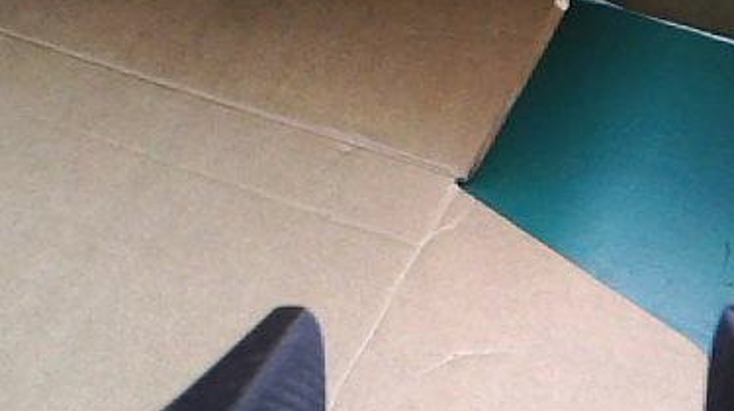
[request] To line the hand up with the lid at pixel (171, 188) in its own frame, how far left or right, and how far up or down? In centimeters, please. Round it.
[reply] 11 left and 6 down
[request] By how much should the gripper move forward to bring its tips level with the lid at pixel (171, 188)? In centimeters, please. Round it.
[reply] 18
